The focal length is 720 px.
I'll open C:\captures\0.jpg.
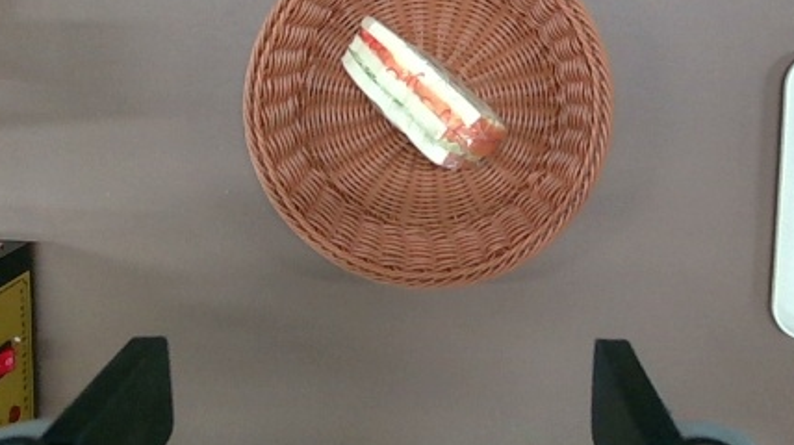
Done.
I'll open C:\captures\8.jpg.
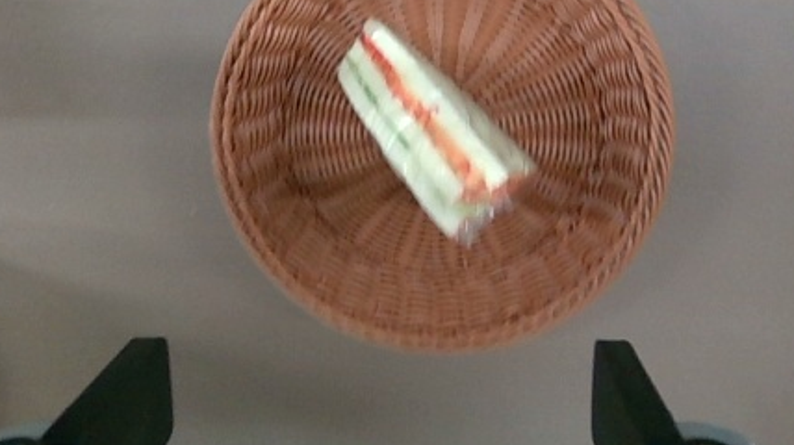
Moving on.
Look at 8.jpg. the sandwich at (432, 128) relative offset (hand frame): right 9 millimetres; up 6 millimetres; forward 250 millimetres
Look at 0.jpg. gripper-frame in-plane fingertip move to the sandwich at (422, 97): right 0 millimetres; up 8 millimetres
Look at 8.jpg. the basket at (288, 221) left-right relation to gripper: left
